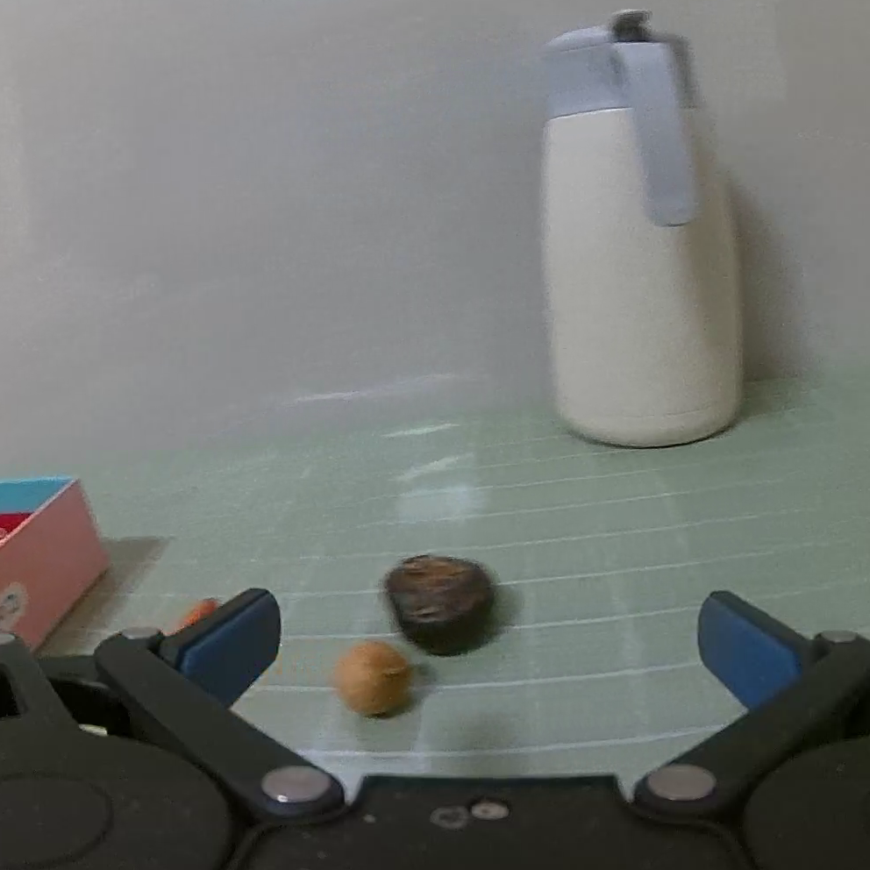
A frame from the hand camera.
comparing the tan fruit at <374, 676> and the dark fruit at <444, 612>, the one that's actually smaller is the tan fruit.
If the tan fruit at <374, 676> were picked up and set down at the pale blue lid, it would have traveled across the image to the right.
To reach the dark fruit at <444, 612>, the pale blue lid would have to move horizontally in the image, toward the left.
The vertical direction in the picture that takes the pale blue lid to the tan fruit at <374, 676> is down.
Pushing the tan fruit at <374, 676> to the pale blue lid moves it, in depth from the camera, farther
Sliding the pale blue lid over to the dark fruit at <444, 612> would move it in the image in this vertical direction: down.
